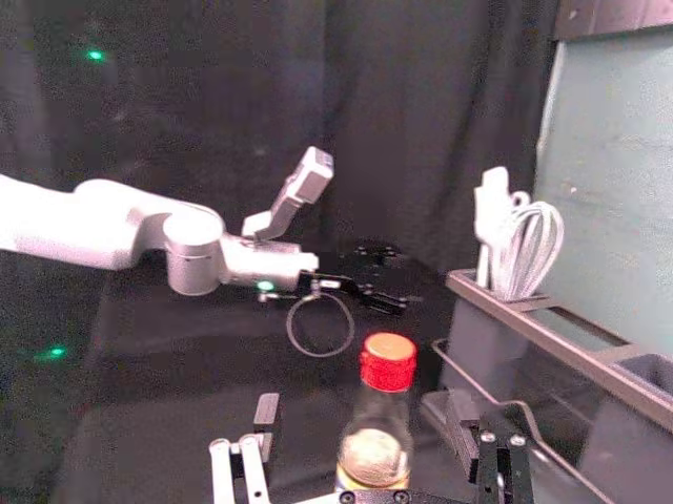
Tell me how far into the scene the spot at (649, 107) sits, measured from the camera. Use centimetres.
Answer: approx. 73.3 centimetres
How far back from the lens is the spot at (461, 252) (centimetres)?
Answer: approx. 102.9 centimetres
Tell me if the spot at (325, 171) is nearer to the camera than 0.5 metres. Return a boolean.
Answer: true
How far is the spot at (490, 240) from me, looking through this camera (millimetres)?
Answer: approx. 359 millimetres
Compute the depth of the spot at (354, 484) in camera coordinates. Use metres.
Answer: approx. 0.244 metres
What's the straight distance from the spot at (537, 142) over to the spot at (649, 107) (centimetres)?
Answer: approx. 21.3 centimetres
